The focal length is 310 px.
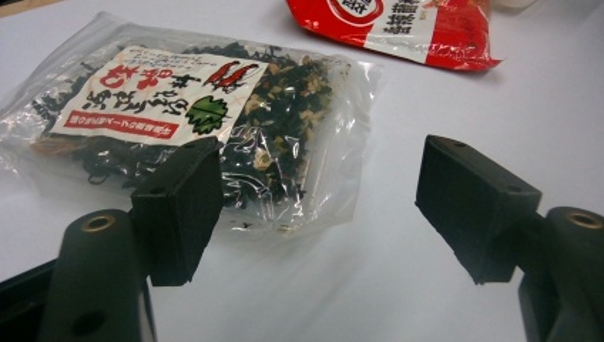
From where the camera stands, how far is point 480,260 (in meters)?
0.081

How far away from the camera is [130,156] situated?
0.577 ft

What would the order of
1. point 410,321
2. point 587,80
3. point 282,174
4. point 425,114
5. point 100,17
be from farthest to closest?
point 100,17, point 587,80, point 425,114, point 282,174, point 410,321

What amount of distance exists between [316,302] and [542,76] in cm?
29.2

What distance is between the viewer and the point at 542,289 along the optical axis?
0.065 meters

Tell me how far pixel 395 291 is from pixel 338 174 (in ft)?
0.251

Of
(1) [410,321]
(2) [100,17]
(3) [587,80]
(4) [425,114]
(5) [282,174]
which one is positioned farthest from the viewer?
(2) [100,17]

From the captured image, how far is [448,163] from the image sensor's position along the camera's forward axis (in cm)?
9.2

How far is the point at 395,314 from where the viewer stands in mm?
155

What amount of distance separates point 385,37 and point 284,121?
16.0 cm

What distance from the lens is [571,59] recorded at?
30.0 cm

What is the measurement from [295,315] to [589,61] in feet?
1.191

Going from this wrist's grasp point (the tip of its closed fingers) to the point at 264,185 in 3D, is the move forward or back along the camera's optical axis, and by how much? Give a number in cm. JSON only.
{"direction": "forward", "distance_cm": 6.6}

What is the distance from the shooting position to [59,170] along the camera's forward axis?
18.5 cm

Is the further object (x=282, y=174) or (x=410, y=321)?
(x=282, y=174)

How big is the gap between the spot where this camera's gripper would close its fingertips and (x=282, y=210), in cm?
6.7

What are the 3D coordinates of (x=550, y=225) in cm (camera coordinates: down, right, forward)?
(1.2, 5.6, 6.9)

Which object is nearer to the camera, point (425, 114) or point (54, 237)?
point (54, 237)

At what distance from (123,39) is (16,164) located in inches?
5.35

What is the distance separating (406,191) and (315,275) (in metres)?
0.082

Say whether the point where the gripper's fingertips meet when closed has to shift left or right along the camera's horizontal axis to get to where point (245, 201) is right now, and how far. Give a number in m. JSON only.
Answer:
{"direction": "left", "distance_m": 0.035}

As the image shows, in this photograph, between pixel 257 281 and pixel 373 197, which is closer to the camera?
pixel 257 281

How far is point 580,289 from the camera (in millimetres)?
52

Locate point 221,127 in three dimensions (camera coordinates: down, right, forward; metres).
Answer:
(-0.026, -0.048, 0.185)

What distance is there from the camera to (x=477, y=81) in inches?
10.77

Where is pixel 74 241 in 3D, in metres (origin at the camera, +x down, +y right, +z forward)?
(0.015, -0.048, 0.065)

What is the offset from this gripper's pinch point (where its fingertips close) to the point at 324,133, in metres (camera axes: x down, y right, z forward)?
(-0.021, 0.010, 0.103)
